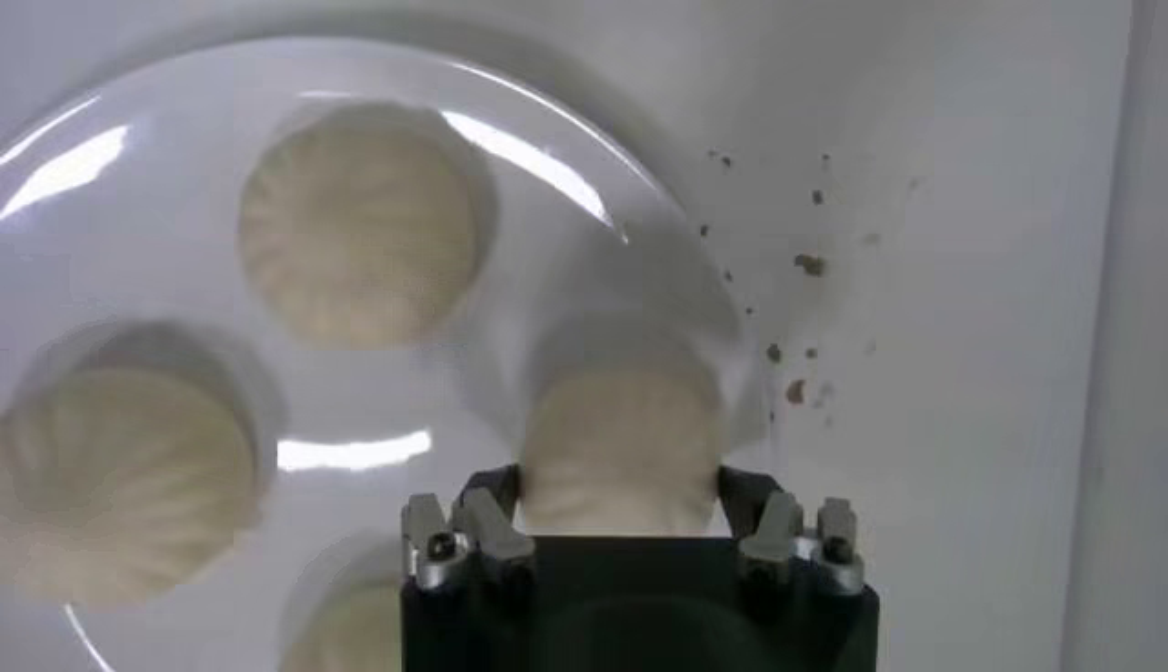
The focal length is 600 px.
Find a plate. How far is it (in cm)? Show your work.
Position in the image: (548, 176)
Endpoints: (385, 44), (385, 576)
Size in pixels = 576 − 44 = 532 px
Actual size ≈ 20.3 cm
Depth = focal length × actual size ÷ size in pixels = 600 × 20.3 ÷ 532 = 22.9 cm
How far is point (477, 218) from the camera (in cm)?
23.5
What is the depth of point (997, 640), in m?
0.287
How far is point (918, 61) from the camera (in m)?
0.263
